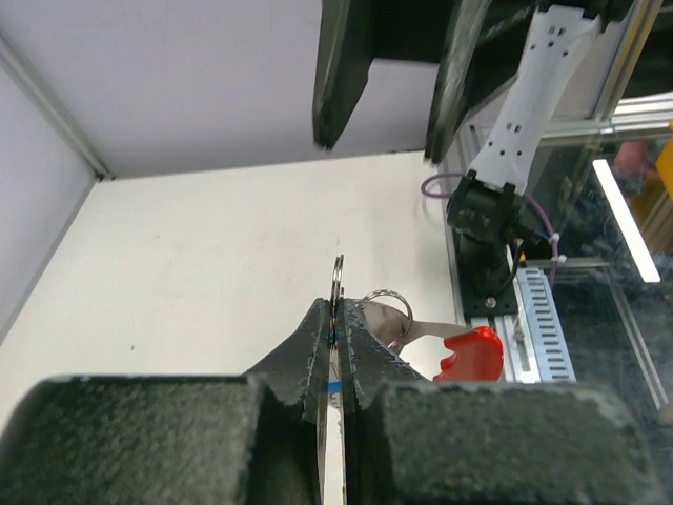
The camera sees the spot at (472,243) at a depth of 21.1 in.
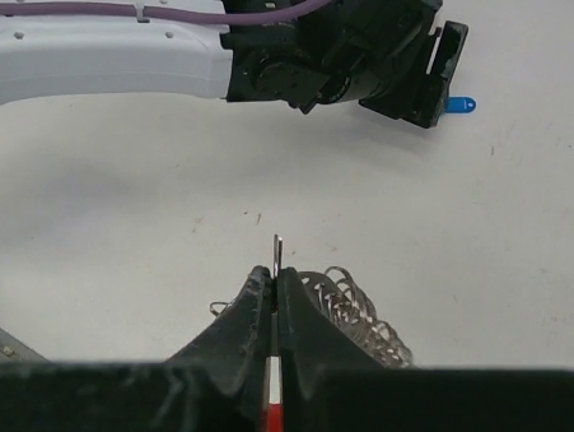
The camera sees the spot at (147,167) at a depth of 23.3 in.
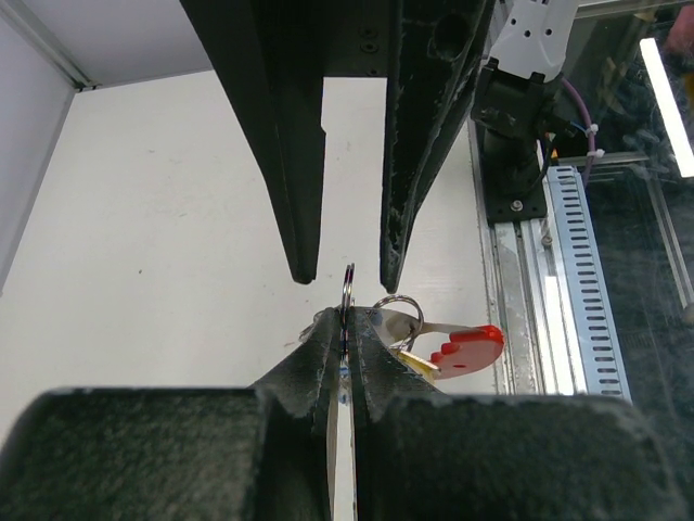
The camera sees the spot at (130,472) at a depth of 1.2 in.
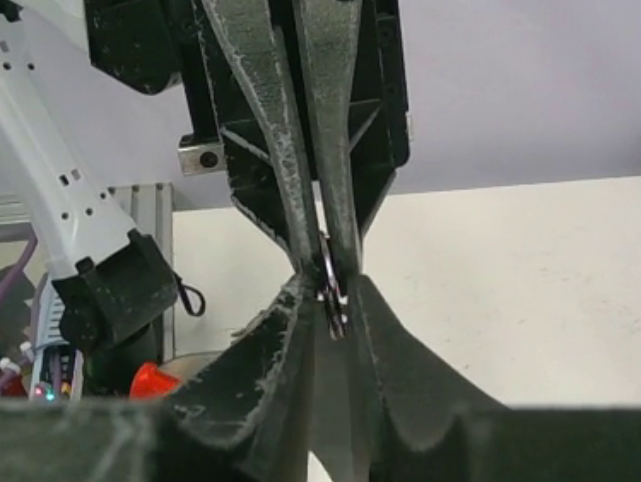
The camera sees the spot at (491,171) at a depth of 37.2 in.
